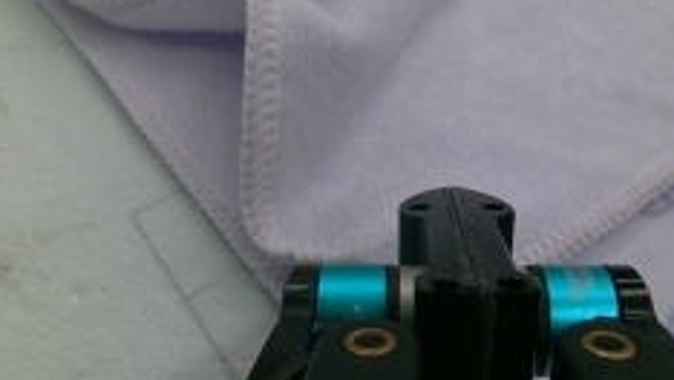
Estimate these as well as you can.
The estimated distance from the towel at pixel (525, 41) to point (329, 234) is 3.9 inches.
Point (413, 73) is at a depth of 6.5 inches.
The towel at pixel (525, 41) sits 7.2 inches from the camera.
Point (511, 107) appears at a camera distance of 6.5 inches.
